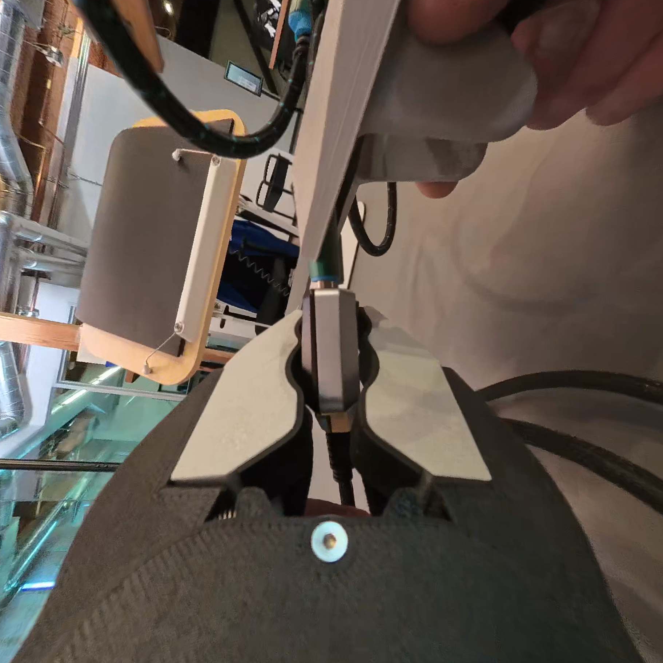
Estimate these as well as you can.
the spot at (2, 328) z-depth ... 216 centimetres
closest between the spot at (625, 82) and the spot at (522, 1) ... the spot at (522, 1)
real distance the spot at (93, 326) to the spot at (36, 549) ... 642 centimetres
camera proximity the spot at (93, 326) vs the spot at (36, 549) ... the spot at (93, 326)
